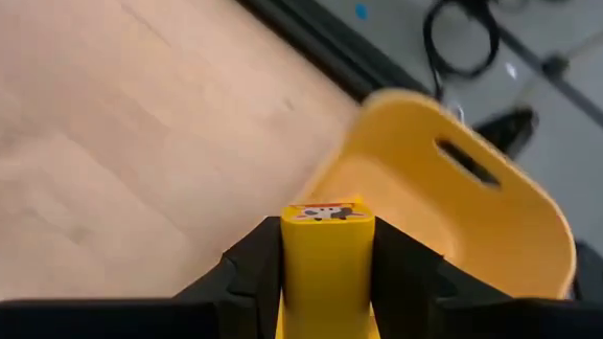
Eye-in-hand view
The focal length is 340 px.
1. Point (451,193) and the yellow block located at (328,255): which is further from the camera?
point (451,193)
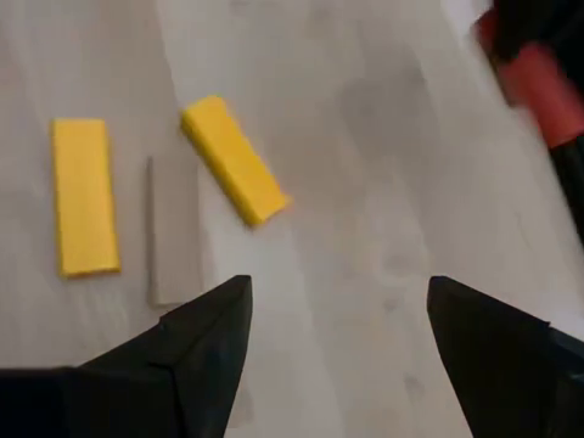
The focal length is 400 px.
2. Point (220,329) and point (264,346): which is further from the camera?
point (264,346)
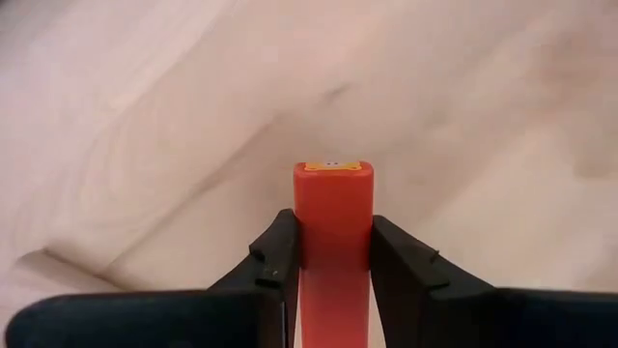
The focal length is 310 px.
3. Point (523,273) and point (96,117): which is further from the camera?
point (523,273)
